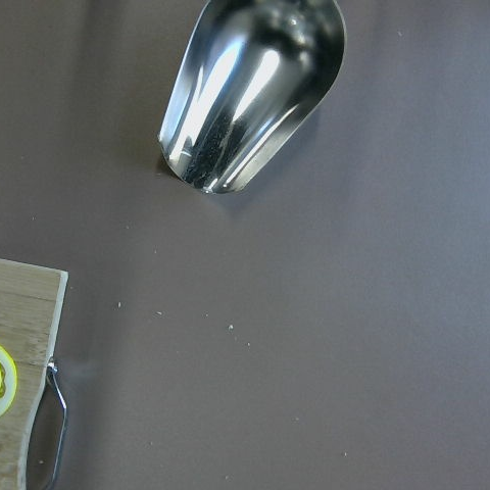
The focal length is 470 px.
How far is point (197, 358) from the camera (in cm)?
33.6
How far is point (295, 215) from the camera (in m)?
0.34
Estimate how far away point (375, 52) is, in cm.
34.3
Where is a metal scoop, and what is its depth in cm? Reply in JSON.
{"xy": [260, 65], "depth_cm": 32.1}
